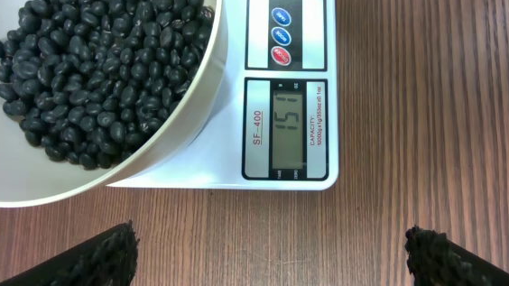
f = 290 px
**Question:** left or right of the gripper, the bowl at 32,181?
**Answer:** left

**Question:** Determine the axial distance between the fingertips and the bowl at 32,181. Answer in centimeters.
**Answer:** 4.9 cm

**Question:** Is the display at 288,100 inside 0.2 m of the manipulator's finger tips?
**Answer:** yes

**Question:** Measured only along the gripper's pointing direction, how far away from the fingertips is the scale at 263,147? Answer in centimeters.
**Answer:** 9.8 cm

